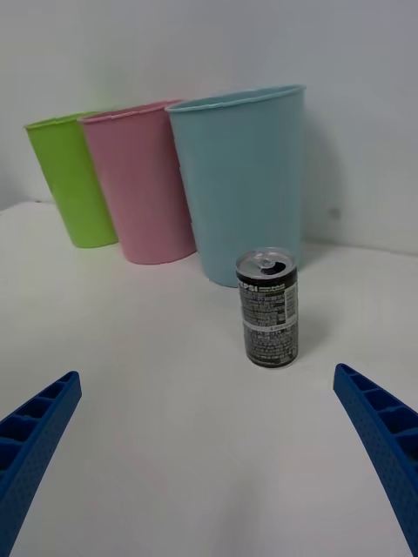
The can — how long is it? Use m. ~0.113 m
I need the width of the can. Use m. ~0.049 m
How far into the scene is the can, counting from the camera? Use m. ~0.287 m
